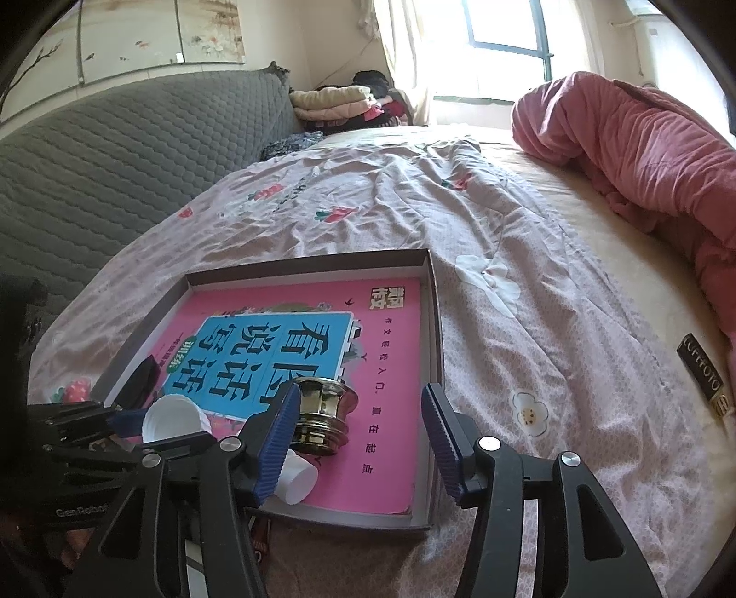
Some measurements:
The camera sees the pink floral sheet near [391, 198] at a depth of 0.442 meters.
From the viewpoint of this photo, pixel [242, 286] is 0.309 meters away.
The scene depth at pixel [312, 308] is 0.260 meters.
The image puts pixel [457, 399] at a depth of 0.160 meters.
